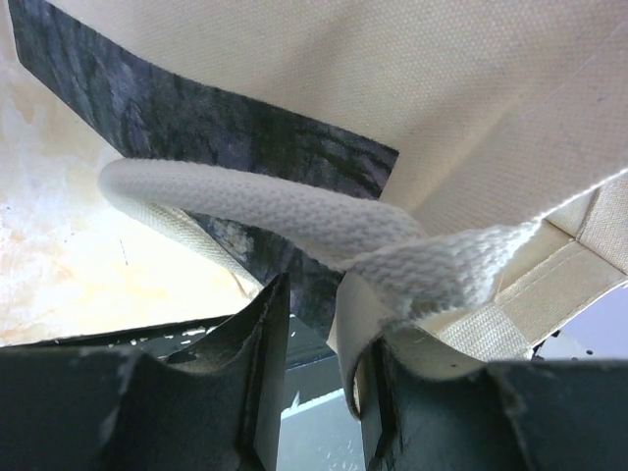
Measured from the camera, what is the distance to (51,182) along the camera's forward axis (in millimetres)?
215

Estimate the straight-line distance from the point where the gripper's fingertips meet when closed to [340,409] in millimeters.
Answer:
401

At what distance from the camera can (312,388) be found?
43.6 centimetres

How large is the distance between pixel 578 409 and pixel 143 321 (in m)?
0.295

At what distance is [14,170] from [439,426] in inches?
9.61

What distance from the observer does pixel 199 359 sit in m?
0.073

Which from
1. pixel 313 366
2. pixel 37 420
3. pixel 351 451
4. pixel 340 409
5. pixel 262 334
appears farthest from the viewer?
pixel 351 451

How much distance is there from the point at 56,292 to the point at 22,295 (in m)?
0.017

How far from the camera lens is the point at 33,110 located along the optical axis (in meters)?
0.200

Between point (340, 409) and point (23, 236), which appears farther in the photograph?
point (340, 409)

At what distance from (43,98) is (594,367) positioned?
0.253 metres

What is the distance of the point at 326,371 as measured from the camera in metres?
0.444

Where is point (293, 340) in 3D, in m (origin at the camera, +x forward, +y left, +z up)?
(0.391, 0.026, -0.107)

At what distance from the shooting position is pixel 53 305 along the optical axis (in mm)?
237

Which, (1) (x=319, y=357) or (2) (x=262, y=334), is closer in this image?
(2) (x=262, y=334)

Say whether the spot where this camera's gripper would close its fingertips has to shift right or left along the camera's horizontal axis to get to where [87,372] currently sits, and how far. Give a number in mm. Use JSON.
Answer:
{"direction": "left", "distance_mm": 21}

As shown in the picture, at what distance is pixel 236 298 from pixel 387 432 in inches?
10.98

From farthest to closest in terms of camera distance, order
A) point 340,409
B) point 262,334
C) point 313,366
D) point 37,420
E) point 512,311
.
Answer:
1. point 340,409
2. point 313,366
3. point 512,311
4. point 262,334
5. point 37,420

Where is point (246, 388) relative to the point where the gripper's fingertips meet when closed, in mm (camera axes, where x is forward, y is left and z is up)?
(-83, 13, -7)

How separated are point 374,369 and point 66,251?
226 millimetres

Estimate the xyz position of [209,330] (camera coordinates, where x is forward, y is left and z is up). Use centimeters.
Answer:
(32.1, 9.2, -7.9)

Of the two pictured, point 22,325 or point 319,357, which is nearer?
point 22,325

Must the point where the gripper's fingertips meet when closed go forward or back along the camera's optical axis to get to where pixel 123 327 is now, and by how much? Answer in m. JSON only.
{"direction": "forward", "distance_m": 0.122}

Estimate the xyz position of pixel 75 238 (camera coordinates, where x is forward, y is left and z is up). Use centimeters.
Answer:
(23.3, 15.0, -0.2)

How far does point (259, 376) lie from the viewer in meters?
0.077

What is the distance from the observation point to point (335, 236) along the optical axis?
0.277 ft

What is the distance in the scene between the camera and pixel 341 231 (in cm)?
8.4
